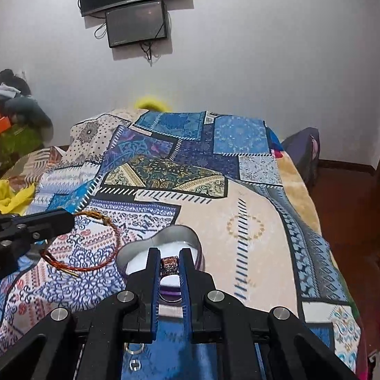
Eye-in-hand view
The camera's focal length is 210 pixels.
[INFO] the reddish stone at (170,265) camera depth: 128mm
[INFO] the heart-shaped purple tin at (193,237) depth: 249mm
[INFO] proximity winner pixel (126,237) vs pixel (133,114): pixel (126,237)
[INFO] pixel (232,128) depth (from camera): 745mm
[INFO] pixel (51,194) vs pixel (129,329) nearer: pixel (129,329)
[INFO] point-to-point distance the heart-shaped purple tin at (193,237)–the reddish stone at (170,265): 122mm
